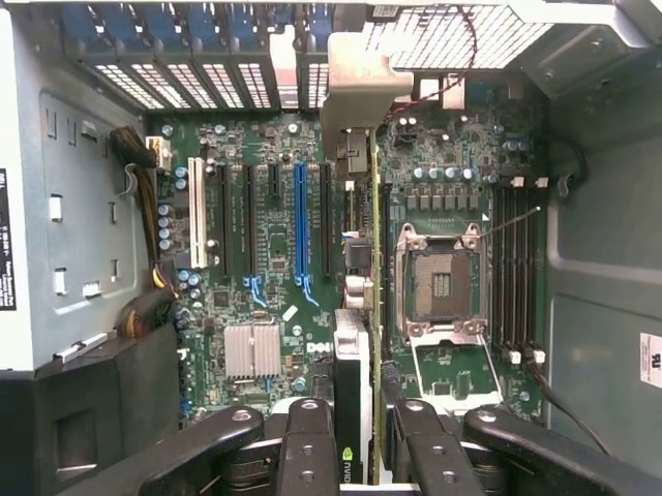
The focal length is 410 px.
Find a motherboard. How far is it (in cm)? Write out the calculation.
Location: (265, 224)
Endpoints: (170, 260), (544, 250)
Size in pixels = sqrt((544 - 170)**2 + (260 - 250)**2) = 374 px
Actual size ~ 31.1 cm
Distance = focal length * actual size / size in pixels = 410 * 31.1 / 374 = 34.1 cm
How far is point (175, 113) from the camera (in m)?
0.324
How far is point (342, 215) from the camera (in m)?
0.335
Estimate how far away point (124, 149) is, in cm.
25.9
